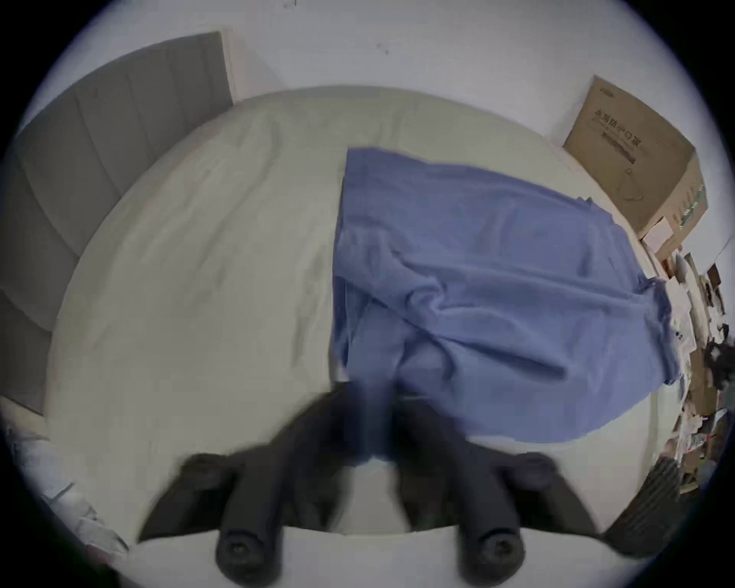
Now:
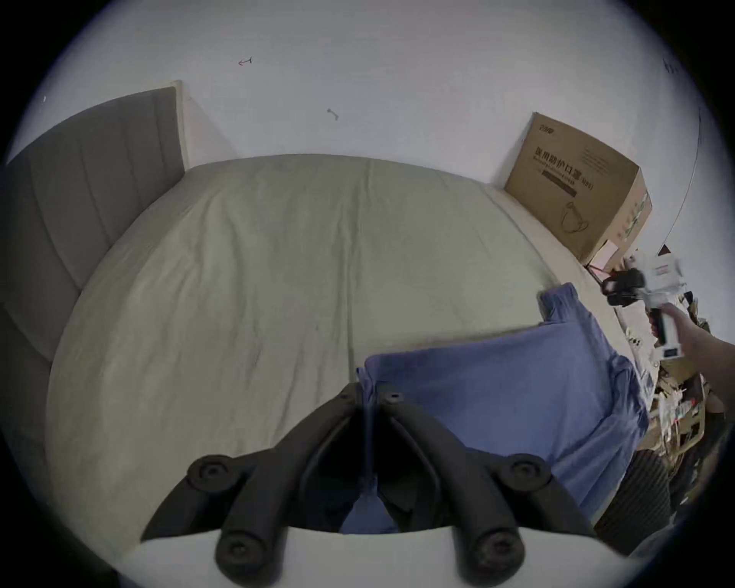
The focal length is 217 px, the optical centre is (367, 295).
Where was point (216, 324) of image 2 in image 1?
[241, 184]
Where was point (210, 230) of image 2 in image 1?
[253, 131]
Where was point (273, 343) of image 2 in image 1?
[292, 193]
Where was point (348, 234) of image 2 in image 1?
[389, 131]
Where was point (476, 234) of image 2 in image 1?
[527, 160]
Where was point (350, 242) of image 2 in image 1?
[390, 135]
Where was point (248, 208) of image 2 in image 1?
[292, 116]
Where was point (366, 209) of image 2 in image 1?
[411, 120]
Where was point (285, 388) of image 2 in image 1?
[292, 227]
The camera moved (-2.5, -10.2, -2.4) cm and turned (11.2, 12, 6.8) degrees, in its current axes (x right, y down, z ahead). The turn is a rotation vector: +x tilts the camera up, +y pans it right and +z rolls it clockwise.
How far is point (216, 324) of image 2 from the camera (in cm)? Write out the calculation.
Match in image 1: (241, 184)
Lens distortion: too large to triangulate
Depth ≈ 20.9 cm
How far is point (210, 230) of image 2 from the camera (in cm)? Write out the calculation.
Match in image 1: (253, 131)
Lens distortion: too large to triangulate
Depth ≈ 31.6 cm
